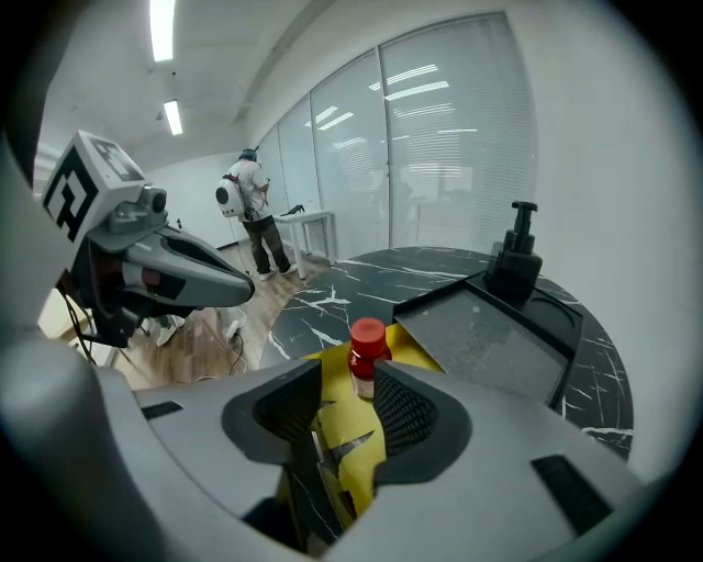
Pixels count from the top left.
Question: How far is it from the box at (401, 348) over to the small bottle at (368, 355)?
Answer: 0.115 metres

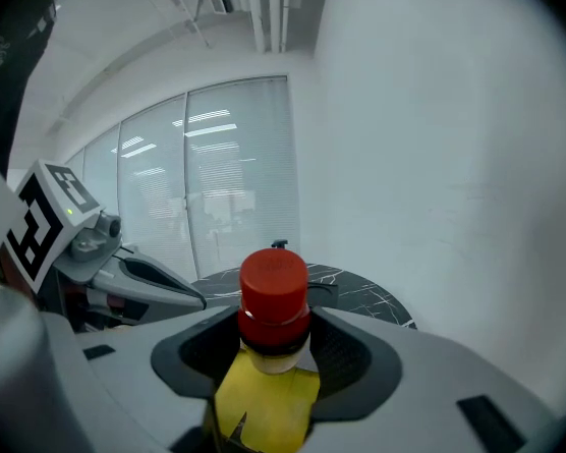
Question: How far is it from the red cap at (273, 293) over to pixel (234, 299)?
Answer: 0.496 metres

